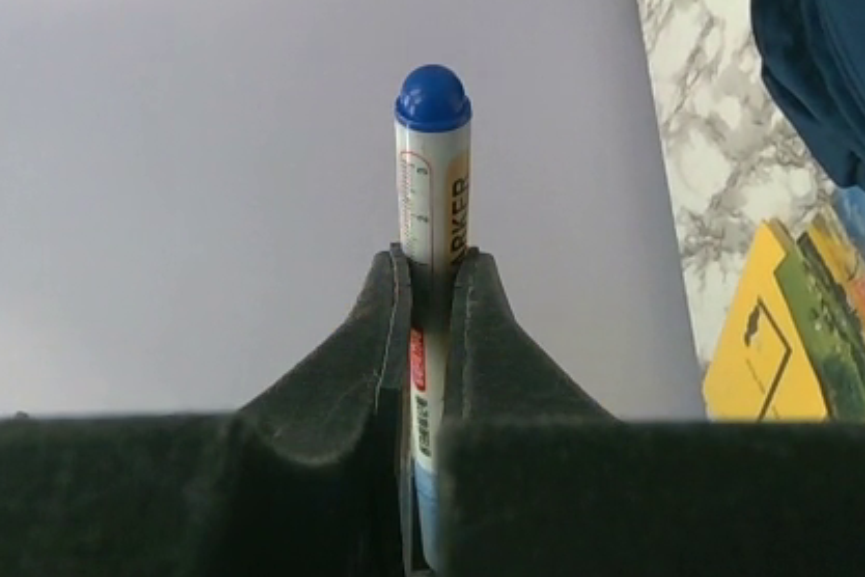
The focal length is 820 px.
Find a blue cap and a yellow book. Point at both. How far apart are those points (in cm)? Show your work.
Blue cap: pixel (434, 104), depth ≈ 12.1 cm
Yellow book: pixel (760, 378), depth ≈ 66.8 cm
Offset across the image ≈ 30.0 cm
Depth offset = 66.8 - 12.1 = 54.7 cm
Total distance = sqrt(offset across the image^2 + depth offset^2) = sqrt(30.0^2 + 54.7^2) = 62.4 cm
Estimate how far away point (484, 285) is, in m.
0.126
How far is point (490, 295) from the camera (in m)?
0.121
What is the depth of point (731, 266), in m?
0.751
